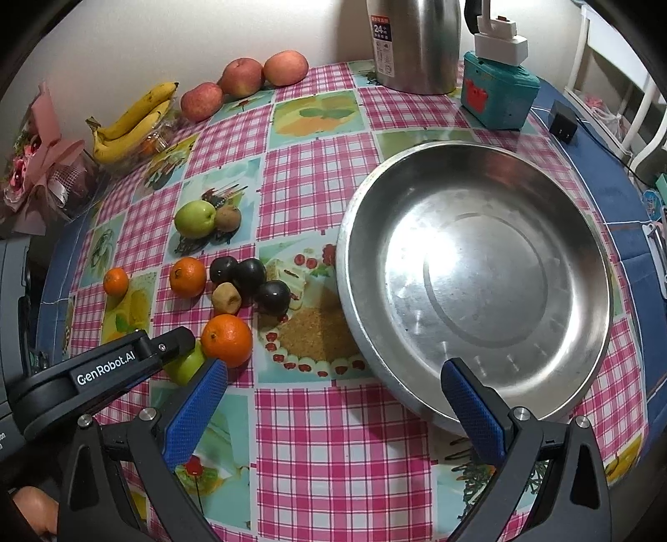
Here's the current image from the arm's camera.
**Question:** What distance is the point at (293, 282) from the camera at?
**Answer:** approximately 0.202 meters

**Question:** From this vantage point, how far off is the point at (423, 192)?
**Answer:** approximately 0.201 meters

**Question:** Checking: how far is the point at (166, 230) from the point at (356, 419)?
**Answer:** approximately 0.284 meters

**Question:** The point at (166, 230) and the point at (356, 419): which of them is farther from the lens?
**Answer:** the point at (166, 230)

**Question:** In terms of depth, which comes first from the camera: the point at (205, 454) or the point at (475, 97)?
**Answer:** the point at (205, 454)

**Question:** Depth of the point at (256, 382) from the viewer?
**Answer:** approximately 0.179 meters

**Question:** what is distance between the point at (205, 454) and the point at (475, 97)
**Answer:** approximately 0.459 meters

